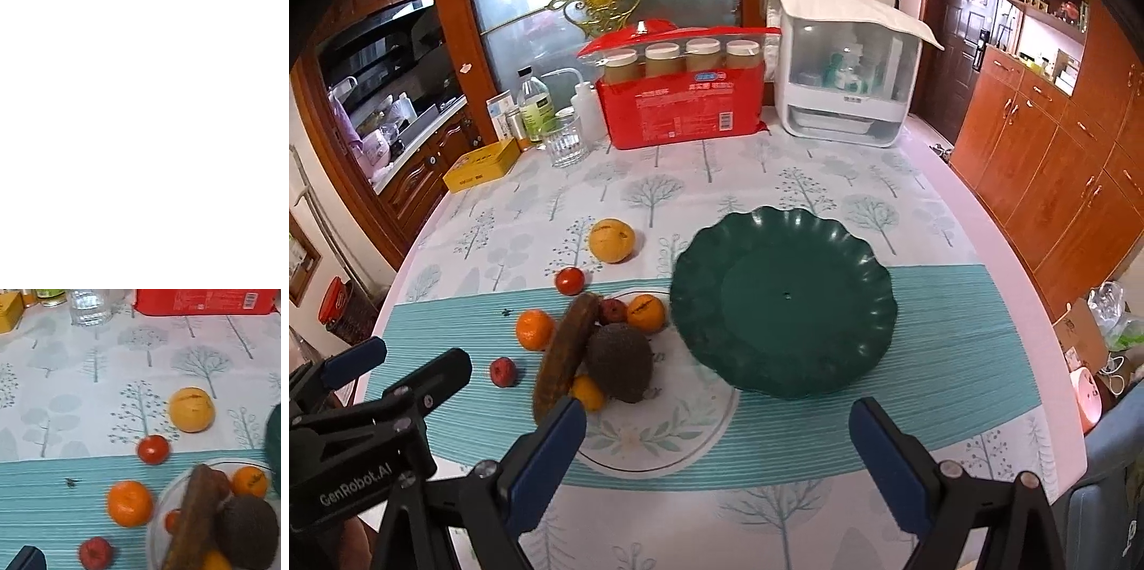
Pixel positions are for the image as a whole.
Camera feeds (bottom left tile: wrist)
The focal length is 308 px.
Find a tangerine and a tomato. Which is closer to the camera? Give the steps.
Tangerine: pixel (129, 503), depth ≈ 28.4 cm
Tomato: pixel (153, 448), depth ≈ 33.2 cm
Comparison: 28.4 < 33.2
Closer to the camera: tangerine
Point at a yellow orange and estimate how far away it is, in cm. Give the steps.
Pixel: (191, 408)
Endpoints: (167, 410), (215, 410)
Apparent size = 215 - 167 = 48 px
True size ≈ 5.6 cm
Depth = focal length * true size / apparent size = 308 * 5.6 / 48 = 35.9 cm
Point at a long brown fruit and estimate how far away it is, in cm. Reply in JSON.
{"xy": [188, 537], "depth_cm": 24.9}
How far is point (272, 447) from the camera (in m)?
0.338
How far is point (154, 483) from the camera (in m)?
0.337
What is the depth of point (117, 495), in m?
0.289
